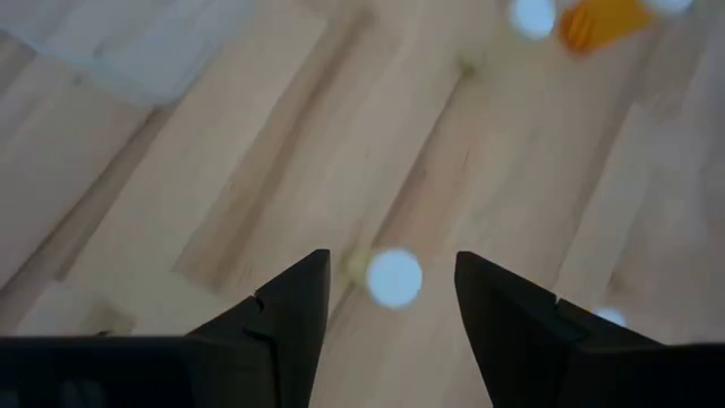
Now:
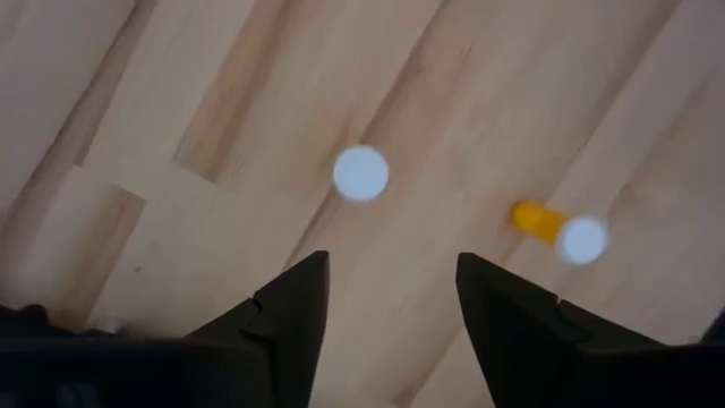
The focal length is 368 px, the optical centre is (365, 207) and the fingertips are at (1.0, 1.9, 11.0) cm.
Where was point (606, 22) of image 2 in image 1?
[575, 132]
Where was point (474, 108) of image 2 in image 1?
[474, 209]
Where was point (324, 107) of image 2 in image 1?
[337, 211]
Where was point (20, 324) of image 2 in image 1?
out of view
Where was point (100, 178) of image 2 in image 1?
[84, 292]
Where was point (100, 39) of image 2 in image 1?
[108, 147]
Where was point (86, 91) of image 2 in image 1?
[83, 199]
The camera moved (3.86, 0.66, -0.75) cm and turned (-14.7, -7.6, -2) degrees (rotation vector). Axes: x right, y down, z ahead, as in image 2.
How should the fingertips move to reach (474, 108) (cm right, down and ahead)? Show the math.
Same point in image 1: (474, 209)
Lens distortion: small
With the camera's turn undone = (474, 209) rotated by (14.7, 7.6, 2) degrees = (536, 115)
Shift in x = 536 − 474 = 62 px
Pixels from centre = 536 − 365 = 171 px
Depth = (focal length × move right − pixels from centre × move ahead) ÷ shift = (368 × 3.86 − 171 × (-0.75)) ÷ 62 = (1420.48 − (-128.25)) ÷ 62 = 1548.73 ÷ 62 = 25.0 cm
Right of the camera = (x − centre x) × depth ÷ focal length = (474 − 365) × 25.0 ÷ 368 = 7.4 cm
Down from the camera = (y − centre y) × depth ÷ focal length = (108 − 207) × 25.0 ÷ 368 = -6.7 cm
Offset = (right, down, depth) − fingertips = (7.4, -6.7, 25.0) − (1.0, 1.9, 11.0) = (6.4, -8.6, 14.0) cm
Would closing now pinch that exact spot? no
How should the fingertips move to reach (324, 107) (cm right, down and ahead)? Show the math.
Same point in image 1: (337, 211)
Lens distortion: small
With the camera's turn undone = (337, 211) rotated by (14.7, 7.6, 2) degrees = (388, 115)
Shift in x = 388 − 324 = 64 px
Pixels from centre = 388 − 365 = 23 px
Depth = (focal length × move right − pixels from centre × move ahead) ÷ shift = (368 × 3.86 − 23 × (-0.75)) ÷ 64 = (1420.48 − (-17.25)) ÷ 64 = 1437.73 ÷ 64 = 22.5 cm
Right of the camera = (x − centre x) × depth ÷ focal length = (324 − 365) × 22.5 ÷ 368 = -2.5 cm
Down from the camera = (y − centre y) × depth ÷ focal length = (107 − 207) × 22.5 ÷ 368 = -6.1 cm
Offset = (right, down, depth) − fingertips = (-2.5, -6.1, 22.5) − (1.0, 1.9, 11.0) = (-3.5, -8.0, 11.5) cm
Would closing now pinch that exact spot? no
